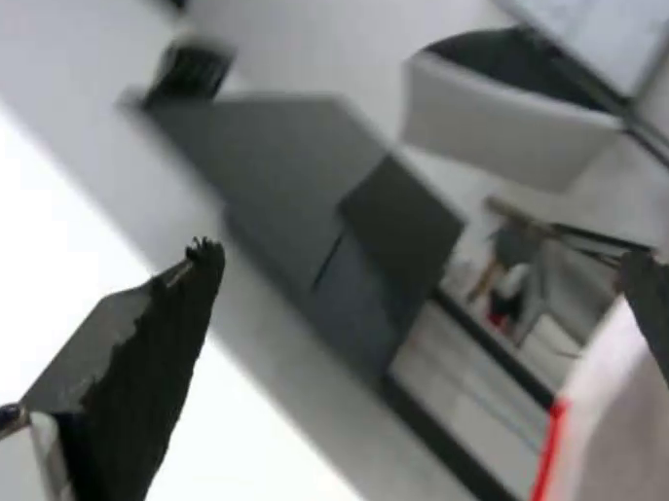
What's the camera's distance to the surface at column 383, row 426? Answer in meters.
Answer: 0.980 m
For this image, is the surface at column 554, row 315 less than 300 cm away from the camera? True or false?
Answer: True
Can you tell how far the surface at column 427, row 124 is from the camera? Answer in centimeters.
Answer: 174.0 cm
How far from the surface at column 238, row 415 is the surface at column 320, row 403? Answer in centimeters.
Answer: 16.0 cm
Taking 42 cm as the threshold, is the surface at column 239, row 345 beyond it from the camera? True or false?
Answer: True
